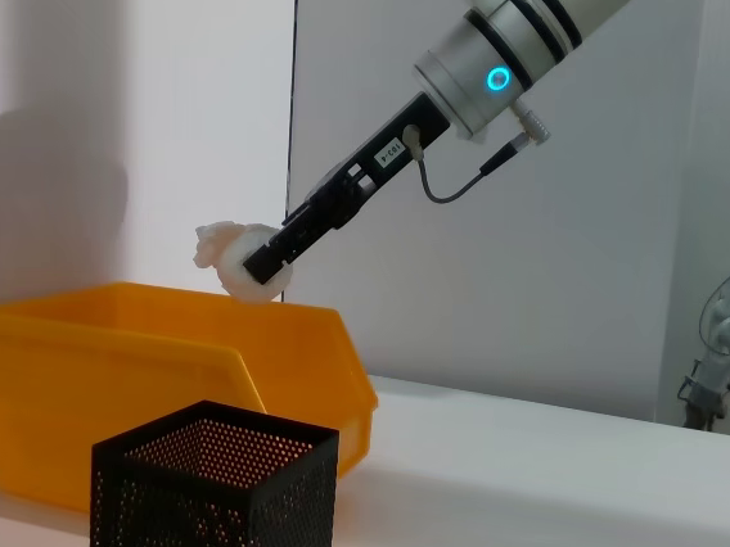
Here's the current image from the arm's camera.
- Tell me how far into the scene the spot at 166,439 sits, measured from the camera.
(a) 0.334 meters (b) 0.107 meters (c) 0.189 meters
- a
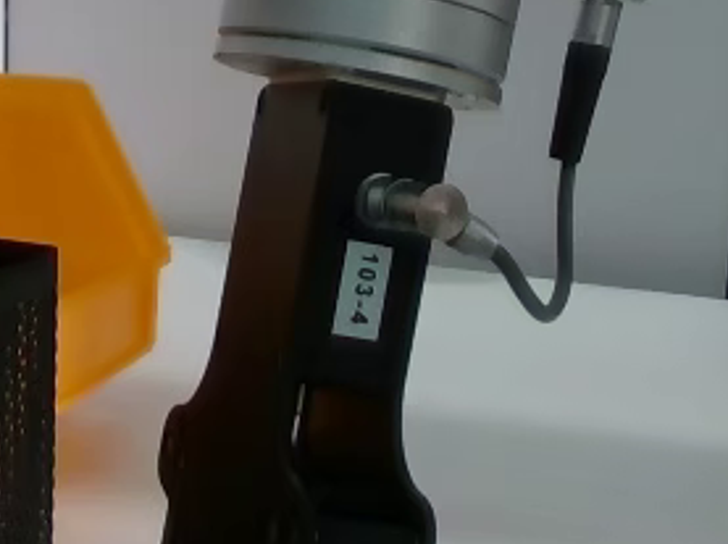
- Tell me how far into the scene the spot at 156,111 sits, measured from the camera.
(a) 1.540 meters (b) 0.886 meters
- b
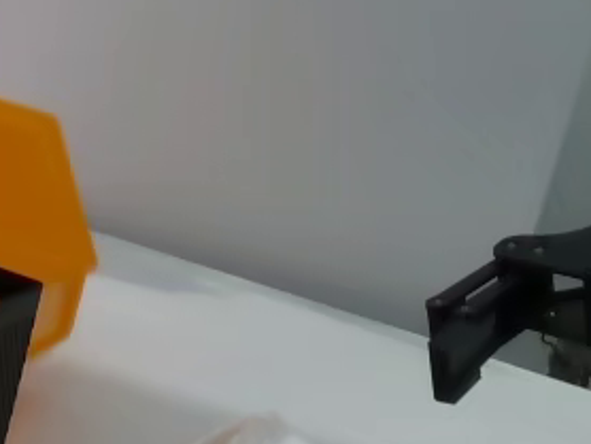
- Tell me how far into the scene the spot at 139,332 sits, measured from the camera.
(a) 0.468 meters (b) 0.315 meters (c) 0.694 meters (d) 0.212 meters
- c
